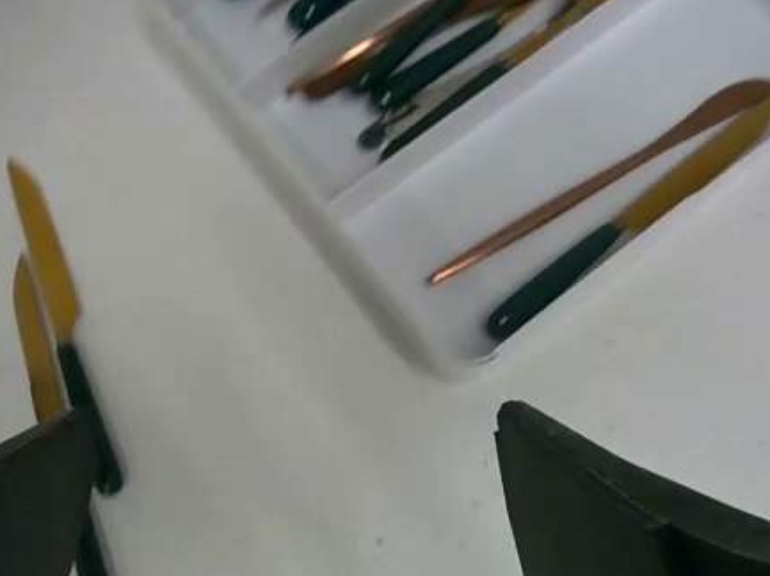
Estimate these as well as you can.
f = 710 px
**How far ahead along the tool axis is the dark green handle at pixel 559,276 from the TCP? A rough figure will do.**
~0.15 m

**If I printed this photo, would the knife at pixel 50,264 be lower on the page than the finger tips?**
No

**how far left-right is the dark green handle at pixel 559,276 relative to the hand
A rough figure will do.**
0.12 m right

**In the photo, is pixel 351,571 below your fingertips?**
Yes

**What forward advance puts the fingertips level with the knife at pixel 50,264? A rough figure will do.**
~0.19 m

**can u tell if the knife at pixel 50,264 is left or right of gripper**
Left

